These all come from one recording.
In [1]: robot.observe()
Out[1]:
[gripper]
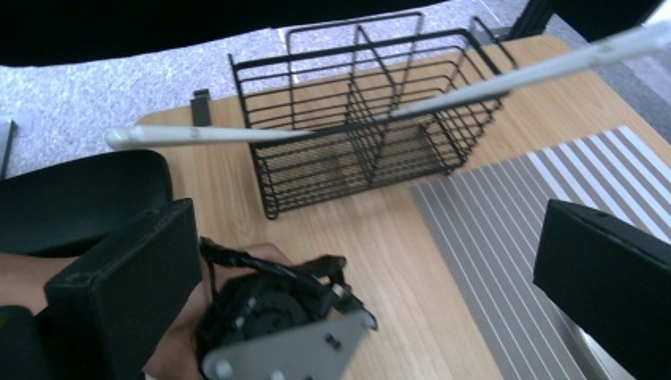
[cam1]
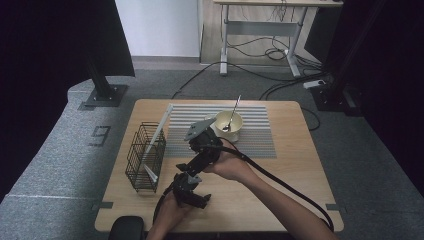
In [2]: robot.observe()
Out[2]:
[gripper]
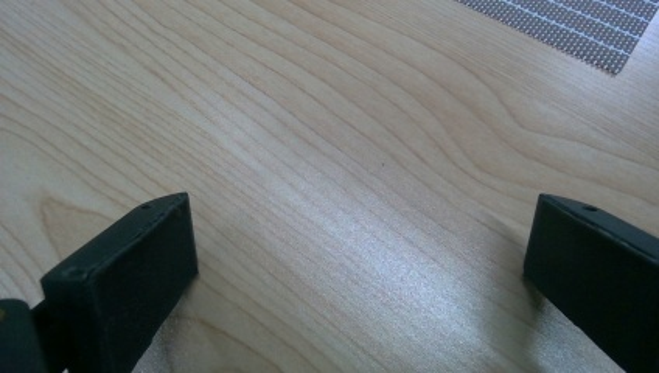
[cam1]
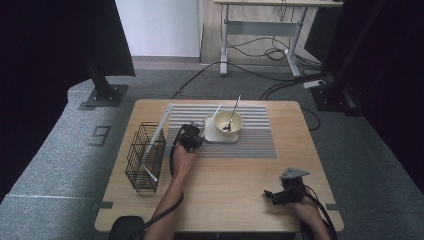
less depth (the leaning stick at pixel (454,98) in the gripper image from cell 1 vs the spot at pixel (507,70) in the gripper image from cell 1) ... leaning stick at pixel (454,98) in the gripper image from cell 1
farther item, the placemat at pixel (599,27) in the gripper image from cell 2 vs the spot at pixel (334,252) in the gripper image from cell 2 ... placemat at pixel (599,27) in the gripper image from cell 2
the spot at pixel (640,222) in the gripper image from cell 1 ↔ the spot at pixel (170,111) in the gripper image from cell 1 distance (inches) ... 20.7
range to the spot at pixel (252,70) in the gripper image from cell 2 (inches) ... 5.1
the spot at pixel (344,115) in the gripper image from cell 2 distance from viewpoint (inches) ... 4.7
